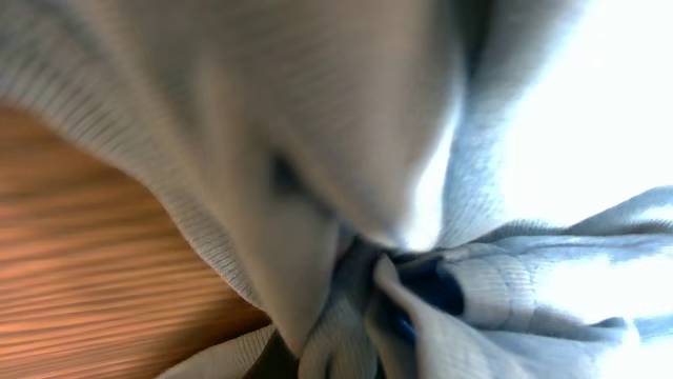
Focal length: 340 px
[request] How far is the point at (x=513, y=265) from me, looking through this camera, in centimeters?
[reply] I'd say 8.8 cm.
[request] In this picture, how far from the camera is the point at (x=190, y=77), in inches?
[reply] Around 2.2 in.
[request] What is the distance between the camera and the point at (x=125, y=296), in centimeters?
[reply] About 9.0 cm from the camera.
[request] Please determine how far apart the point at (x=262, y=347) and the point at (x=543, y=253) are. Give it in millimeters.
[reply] The distance is about 80 mm.
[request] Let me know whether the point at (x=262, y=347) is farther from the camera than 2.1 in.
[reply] yes
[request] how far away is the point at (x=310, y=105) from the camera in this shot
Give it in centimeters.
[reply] Close to 6.0 cm.
